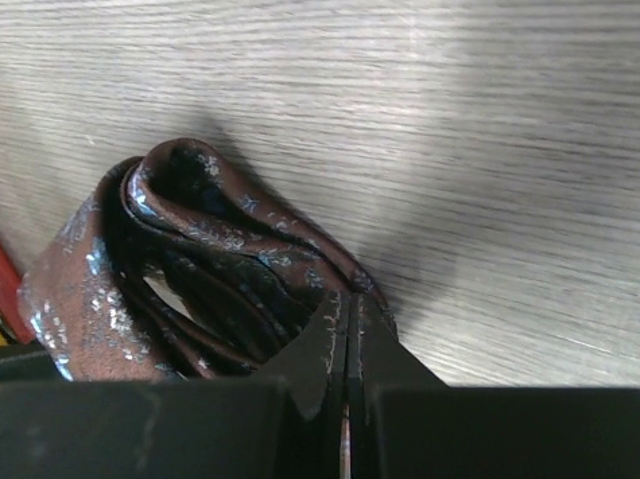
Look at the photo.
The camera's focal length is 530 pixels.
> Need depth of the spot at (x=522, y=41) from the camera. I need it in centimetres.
9.4 centimetres.
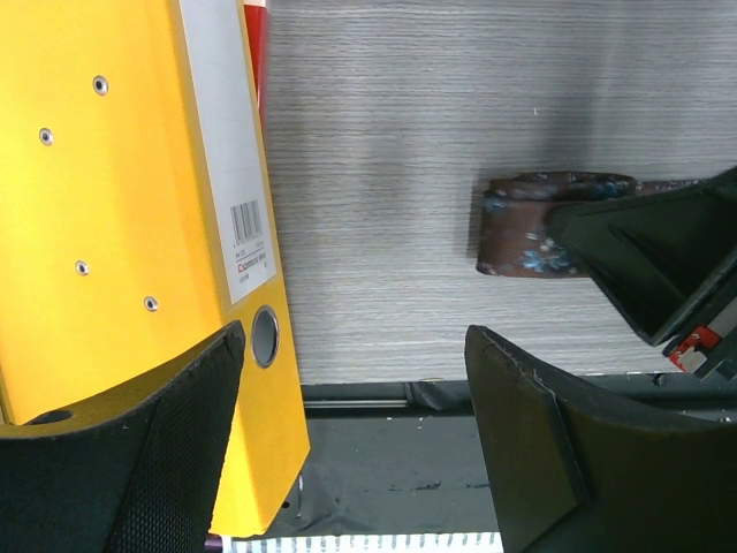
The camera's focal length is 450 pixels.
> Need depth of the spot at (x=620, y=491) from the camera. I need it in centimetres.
6.3 centimetres.
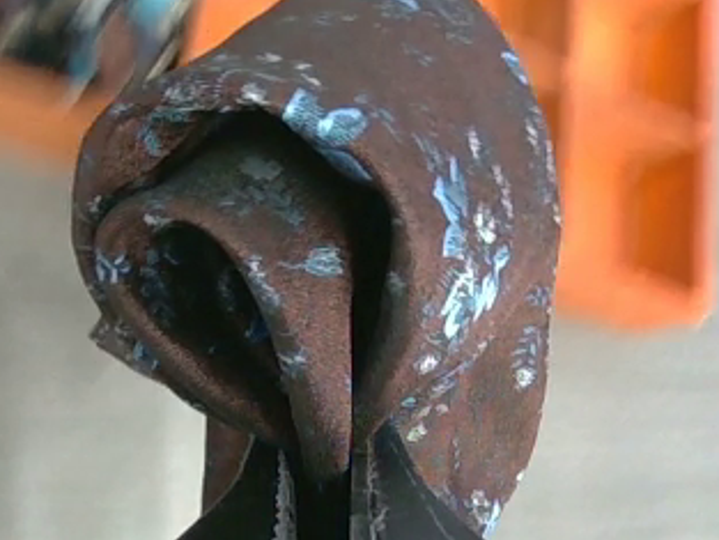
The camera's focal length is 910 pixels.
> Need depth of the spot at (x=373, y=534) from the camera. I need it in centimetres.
9.3 centimetres.
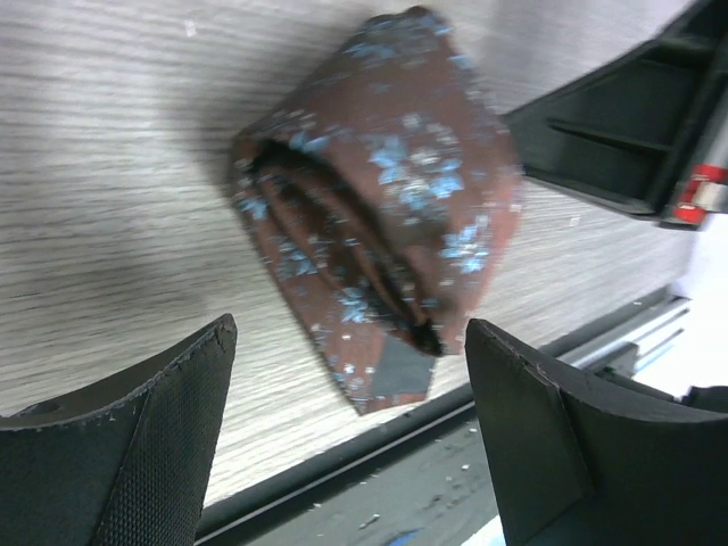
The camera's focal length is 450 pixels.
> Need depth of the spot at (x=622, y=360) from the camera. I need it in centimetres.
46.5 centimetres.
